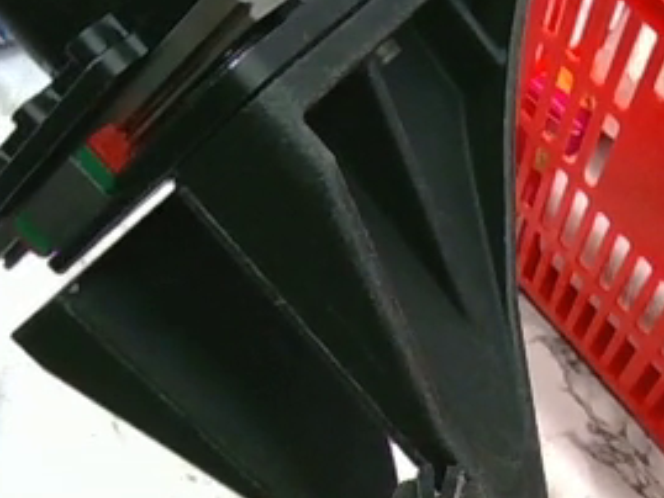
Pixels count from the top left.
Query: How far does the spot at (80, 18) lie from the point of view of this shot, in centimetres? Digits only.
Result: 16
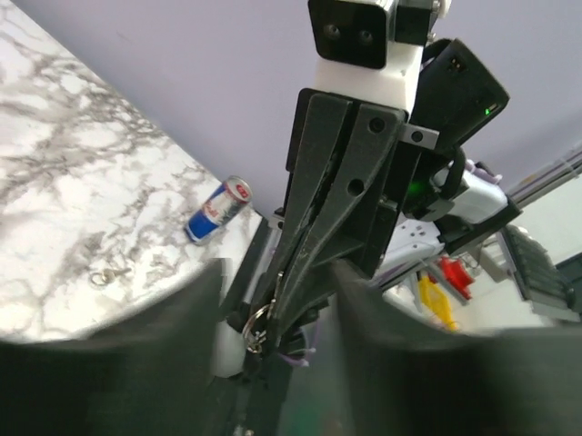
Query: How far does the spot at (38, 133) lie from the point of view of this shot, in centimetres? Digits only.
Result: 52
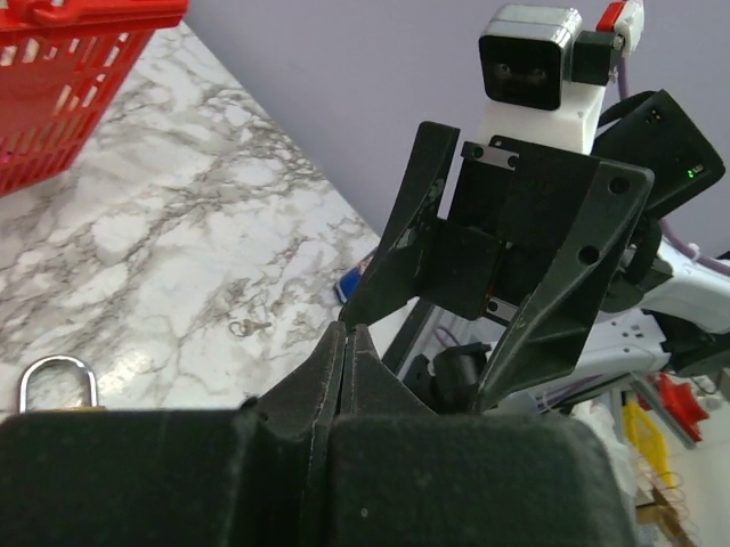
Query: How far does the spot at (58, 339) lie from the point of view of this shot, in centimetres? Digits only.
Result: 39
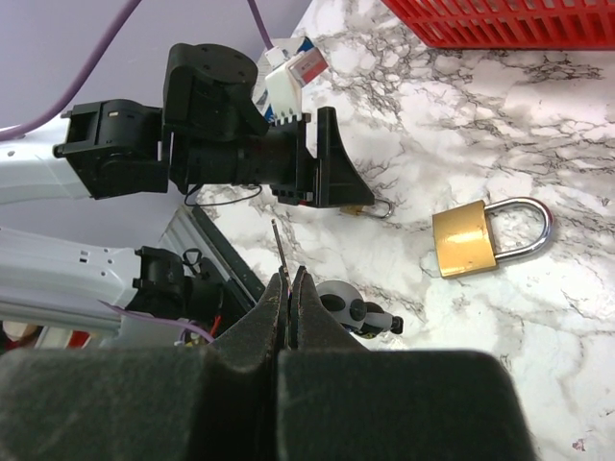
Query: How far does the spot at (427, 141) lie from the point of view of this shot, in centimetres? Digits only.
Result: 43
